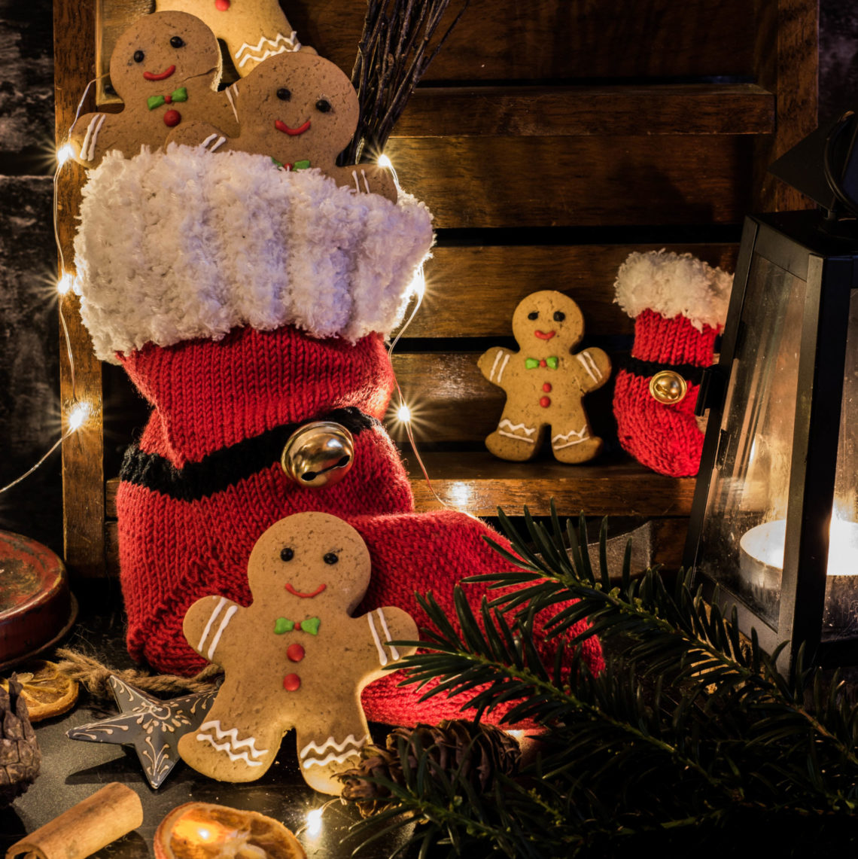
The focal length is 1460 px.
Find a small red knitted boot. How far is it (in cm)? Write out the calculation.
Pixel: (667, 355)
Edges: (658, 473), (676, 254)
Size in the image = √((676 − 658)² + (473 − 254)²) = 220 px
True size ≈ 9.6 cm
Depth = focal length × true size / size in the image = 1460 × 9.6 / 220 = 63.7 cm
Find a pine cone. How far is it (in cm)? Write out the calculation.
Pixel: (442, 750)
Edges: (342, 779), (515, 739)
Size in the image = √((515 − 342)² + (779 − 739)²) = 178 px
True size ≈ 5.8 cm
Depth = focal length × true size / size in the image = 1460 × 5.8 / 178 = 47.6 cm
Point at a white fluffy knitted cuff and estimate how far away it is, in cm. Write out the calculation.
Pixel: (237, 250)
Edges: (74, 248), (425, 255)
Size in the image = √((425 − 74)² + (255 − 248)²) = 351 px
True size ≈ 12.8 cm
Depth = focal length × true size / size in the image = 1460 × 12.8 / 351 = 53.2 cm
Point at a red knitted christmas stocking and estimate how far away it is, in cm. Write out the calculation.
Pixel: (251, 375)
Edges: (187, 147), (371, 718)
Size in the image = √((371 − 187)² + (718 − 147)²) = 600 px
True size ≈ 22.3 cm
Depth = focal length × true size / size in the image = 1460 × 22.3 / 600 = 54.3 cm
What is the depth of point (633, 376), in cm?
64.7
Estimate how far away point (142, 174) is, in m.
0.529
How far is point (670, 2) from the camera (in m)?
0.647
